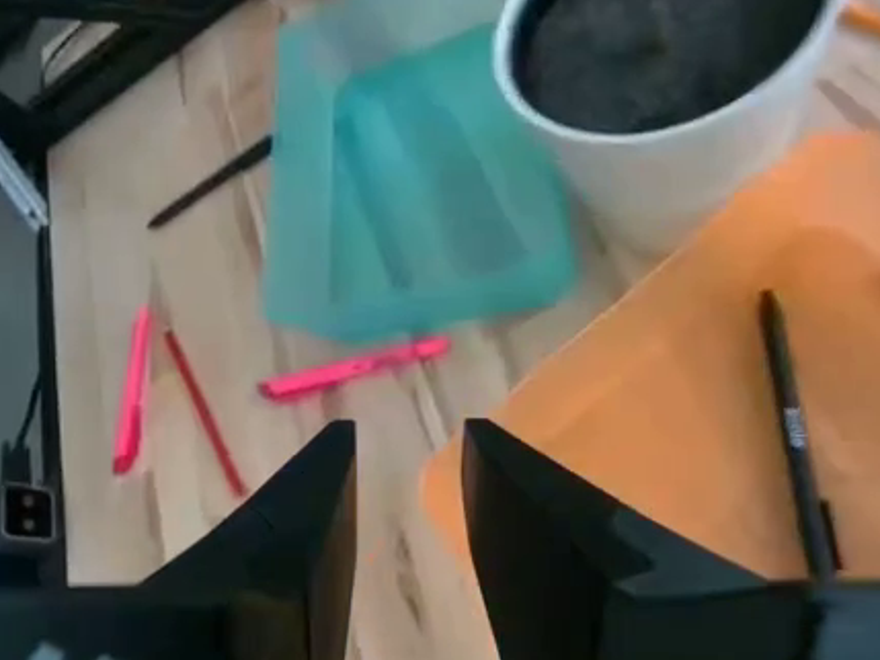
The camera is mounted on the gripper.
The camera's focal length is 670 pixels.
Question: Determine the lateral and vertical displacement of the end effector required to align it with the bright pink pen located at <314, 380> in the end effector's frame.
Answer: The gripper should go 37mm left and 133mm down.

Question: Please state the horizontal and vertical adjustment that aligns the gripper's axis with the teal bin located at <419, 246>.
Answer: Move 34mm right and 51mm down.

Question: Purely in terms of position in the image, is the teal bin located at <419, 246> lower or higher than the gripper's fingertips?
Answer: The teal bin located at <419, 246> is higher in the image.

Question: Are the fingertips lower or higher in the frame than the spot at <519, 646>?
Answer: The fingertips are higher in the frame.

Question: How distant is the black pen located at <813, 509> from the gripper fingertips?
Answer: 276mm away.

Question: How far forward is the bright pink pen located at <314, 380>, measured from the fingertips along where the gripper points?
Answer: Approx. 315mm.

